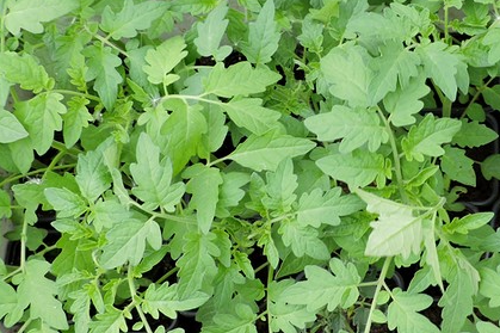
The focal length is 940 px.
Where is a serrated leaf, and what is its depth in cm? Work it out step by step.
Position in the image: (269, 150)
Opposite edges: (228, 156), (313, 142)
Size in the image = √((313 − 228)² + (156 − 142)²) = 86 px
Actual size ≈ 5.2 cm
Depth = focal length × actual size / size in the image = 940 × 5.2 / 86 = 56.8 cm
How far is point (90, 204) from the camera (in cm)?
55.7
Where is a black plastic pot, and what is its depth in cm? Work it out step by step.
Position in the image: (483, 185)
Opposite edges: (476, 211), (492, 113)
Size in the image = √((492 − 476)² + (211 − 113)²) = 99 px
Actual size ≈ 7.6 cm
Depth = focal length × actual size / size in the image = 940 × 7.6 / 99 = 72.2 cm
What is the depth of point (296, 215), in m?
0.556
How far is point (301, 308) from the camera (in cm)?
56.8
